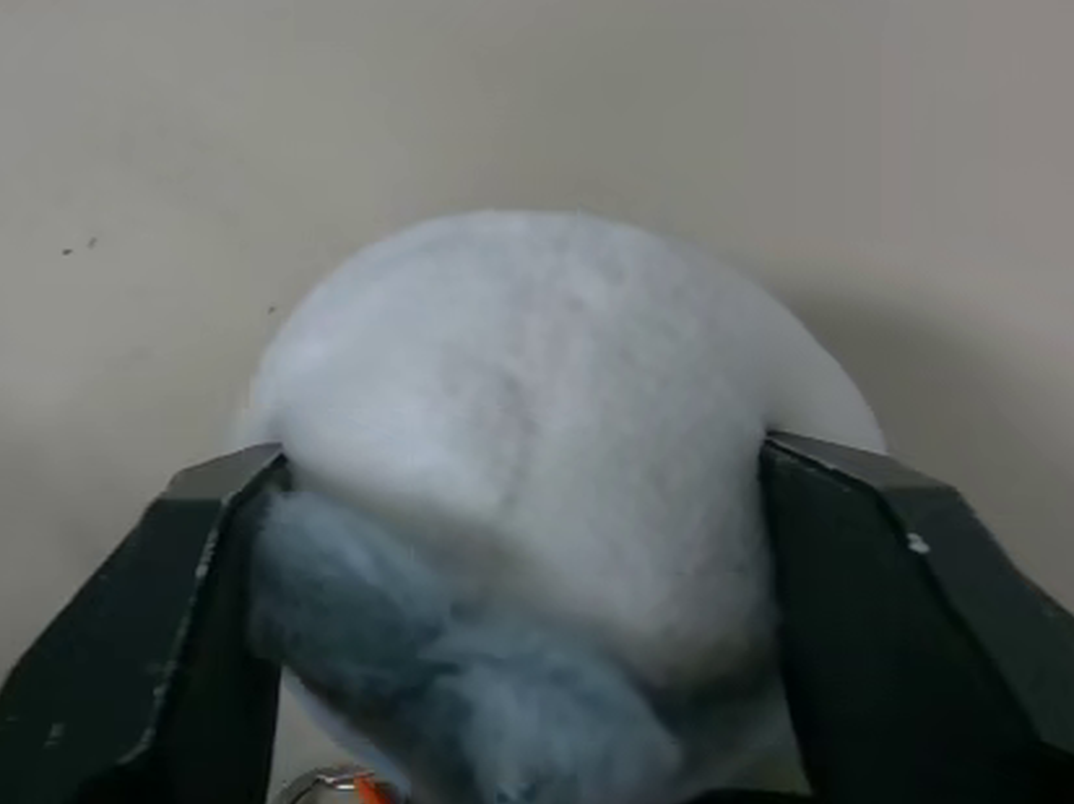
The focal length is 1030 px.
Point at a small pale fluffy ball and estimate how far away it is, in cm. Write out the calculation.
Location: (529, 396)
Opposite edges: (326, 281), (760, 725)
Size in pixels = sqrt((760 - 326)^2 + (725 - 281)^2) = 621 px
Real size ≈ 5.7 cm
Distance = focal length * real size / size in pixels = 1030 * 5.7 / 621 = 9.5 cm
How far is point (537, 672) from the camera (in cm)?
7.4
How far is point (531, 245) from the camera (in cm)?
9.7
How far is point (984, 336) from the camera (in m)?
0.130
